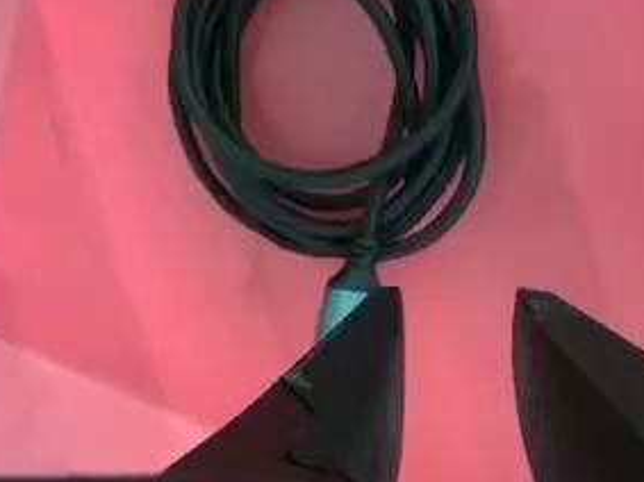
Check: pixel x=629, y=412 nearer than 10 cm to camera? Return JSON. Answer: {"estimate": true}
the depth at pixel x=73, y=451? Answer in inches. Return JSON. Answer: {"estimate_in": 9.5}
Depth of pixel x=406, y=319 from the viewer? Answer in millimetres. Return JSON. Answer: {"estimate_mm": 202}
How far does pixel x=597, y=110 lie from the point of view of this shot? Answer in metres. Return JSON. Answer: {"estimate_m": 0.176}
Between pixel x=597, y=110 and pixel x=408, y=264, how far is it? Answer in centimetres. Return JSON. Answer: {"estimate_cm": 6.4}
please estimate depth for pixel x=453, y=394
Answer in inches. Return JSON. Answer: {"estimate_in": 7.9}
